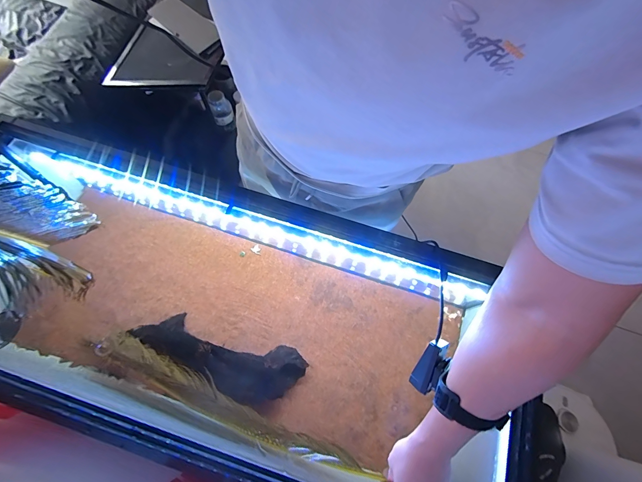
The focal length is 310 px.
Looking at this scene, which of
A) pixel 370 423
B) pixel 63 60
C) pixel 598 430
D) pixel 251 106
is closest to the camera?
pixel 251 106

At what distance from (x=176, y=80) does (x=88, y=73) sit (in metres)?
0.343

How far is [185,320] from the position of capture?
2.297ft

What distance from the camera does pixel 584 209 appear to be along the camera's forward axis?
0.674 feet

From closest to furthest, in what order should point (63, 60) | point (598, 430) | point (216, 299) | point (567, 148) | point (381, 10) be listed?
point (381, 10) < point (567, 148) < point (216, 299) < point (63, 60) < point (598, 430)

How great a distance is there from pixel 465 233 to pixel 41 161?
59.70 inches

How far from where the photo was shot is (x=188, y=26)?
40.70 inches

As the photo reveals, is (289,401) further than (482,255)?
No

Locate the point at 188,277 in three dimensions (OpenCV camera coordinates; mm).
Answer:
(-313, 86, 732)

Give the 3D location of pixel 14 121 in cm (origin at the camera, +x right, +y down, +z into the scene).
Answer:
(-58.6, -22.8, 59.2)

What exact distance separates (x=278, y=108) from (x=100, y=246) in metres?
0.635

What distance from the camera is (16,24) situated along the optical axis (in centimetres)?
128.5

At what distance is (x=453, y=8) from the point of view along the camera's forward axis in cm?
15.2

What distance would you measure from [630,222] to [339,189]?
343 millimetres

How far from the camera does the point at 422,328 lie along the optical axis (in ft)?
2.376

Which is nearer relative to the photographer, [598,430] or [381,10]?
[381,10]

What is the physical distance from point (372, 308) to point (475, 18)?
2.147ft

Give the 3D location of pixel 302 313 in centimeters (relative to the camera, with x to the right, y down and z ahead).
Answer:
(-4.5, 17.3, 74.0)

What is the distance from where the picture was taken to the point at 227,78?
119.6 centimetres

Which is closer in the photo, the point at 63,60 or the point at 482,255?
the point at 63,60

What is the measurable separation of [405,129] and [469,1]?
0.082 meters

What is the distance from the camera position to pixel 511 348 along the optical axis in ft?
0.990

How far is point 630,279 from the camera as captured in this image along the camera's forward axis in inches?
8.53
